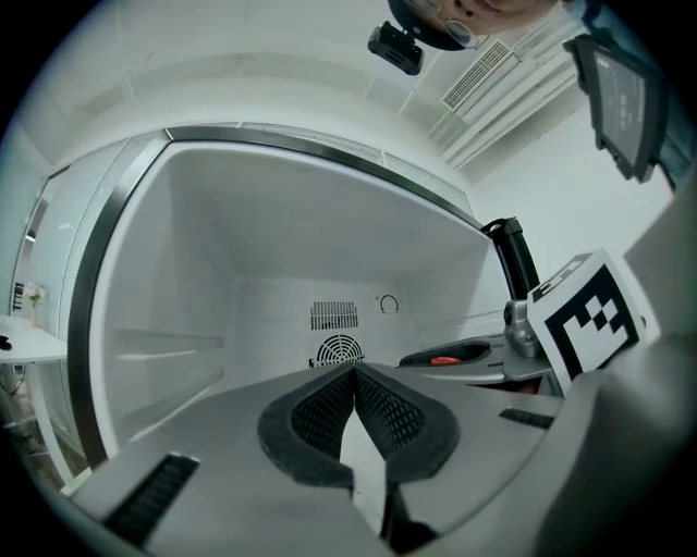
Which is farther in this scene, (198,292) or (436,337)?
(436,337)

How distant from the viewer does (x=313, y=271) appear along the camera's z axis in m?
0.244

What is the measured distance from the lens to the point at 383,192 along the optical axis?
12.0 cm

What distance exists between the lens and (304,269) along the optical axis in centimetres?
23.3

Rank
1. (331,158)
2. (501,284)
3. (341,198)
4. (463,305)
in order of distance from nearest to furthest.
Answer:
(331,158) → (341,198) → (501,284) → (463,305)

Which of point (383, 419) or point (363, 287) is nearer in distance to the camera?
point (383, 419)

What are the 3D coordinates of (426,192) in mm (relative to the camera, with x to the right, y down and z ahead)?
(75, -89, 145)

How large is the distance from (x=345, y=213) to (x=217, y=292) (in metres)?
0.170

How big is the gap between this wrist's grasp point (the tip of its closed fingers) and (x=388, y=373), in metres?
0.026

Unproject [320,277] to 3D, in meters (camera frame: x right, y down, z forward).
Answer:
(-0.051, -0.004, 0.270)

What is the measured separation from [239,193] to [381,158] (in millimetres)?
1386

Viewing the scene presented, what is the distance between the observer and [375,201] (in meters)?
0.129

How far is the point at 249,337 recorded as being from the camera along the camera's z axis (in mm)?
212

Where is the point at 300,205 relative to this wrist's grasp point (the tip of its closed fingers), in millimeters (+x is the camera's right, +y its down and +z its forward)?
(-49, -113, 11)

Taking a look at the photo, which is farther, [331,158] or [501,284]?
[501,284]

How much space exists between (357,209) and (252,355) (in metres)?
0.239

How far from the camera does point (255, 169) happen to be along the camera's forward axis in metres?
0.085

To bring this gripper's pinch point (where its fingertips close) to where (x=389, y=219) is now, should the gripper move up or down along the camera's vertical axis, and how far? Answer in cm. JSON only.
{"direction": "up", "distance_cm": 11.2}

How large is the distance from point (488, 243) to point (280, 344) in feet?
1.154

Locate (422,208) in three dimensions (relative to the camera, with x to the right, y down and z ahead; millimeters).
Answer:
(66, -67, 140)

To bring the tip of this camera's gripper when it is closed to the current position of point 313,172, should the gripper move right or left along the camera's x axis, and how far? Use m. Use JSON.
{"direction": "left", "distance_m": 0.034}

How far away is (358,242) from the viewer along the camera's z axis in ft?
0.599

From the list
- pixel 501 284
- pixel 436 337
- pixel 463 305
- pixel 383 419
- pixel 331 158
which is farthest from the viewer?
pixel 436 337

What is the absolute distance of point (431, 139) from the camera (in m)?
1.546

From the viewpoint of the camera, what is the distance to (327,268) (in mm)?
238

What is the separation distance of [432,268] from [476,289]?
0.083 meters

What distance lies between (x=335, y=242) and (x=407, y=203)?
3.31 inches
